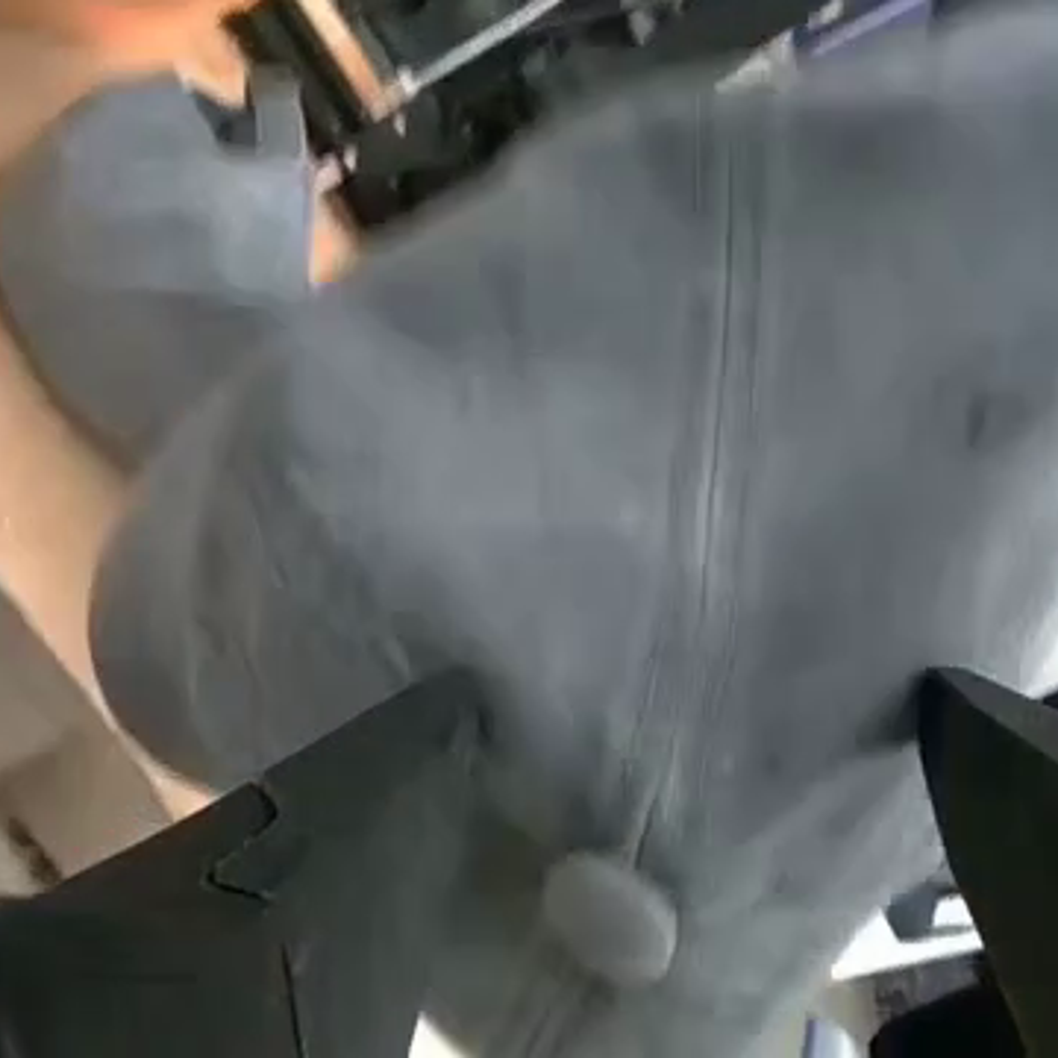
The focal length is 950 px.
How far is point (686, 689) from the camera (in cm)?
10.7
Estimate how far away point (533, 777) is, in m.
0.108
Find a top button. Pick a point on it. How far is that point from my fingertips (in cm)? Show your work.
Where the fingertips would meet: pixel (670, 704), depth ≈ 11.0 cm
Top button: pixel (603, 912), depth ≈ 10.7 cm
Forward = object depth − fingertip depth = 10.7 − 11.0 = -0.3 cm
Right of the fingertips ≈ -0.8 cm
Down from the fingertips ≈ 2.3 cm
Distance = √(forward² + right² + down²) = √((-0.3)² + (-0.8)² + 2.3²) = 2.5 cm
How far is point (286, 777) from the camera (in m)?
0.072
